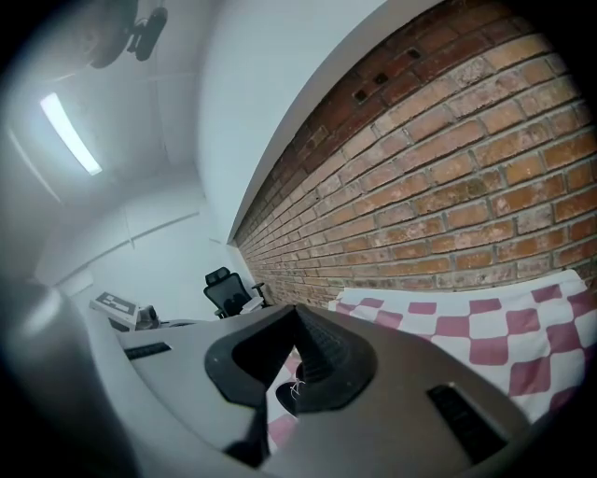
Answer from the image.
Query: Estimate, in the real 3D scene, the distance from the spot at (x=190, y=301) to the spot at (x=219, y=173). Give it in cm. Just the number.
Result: 194.0
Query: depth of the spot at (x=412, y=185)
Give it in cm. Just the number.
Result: 29.5
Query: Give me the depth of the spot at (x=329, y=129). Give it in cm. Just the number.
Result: 39.5
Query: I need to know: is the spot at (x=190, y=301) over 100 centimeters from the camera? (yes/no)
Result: yes
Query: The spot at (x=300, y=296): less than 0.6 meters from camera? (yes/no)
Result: no
